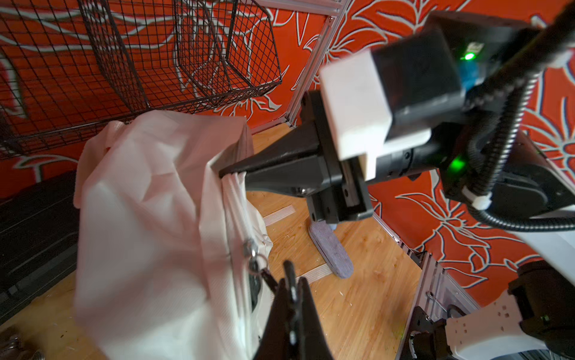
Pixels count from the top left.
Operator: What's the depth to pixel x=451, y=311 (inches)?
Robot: 24.6 in
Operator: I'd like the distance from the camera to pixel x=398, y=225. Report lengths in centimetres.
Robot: 77.5 cm
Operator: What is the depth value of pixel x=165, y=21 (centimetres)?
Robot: 33.2 cm
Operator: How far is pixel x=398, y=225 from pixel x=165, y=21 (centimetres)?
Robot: 87.1 cm
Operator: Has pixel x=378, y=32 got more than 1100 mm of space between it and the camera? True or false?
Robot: false
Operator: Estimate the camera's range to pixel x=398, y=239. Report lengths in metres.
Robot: 0.754 m
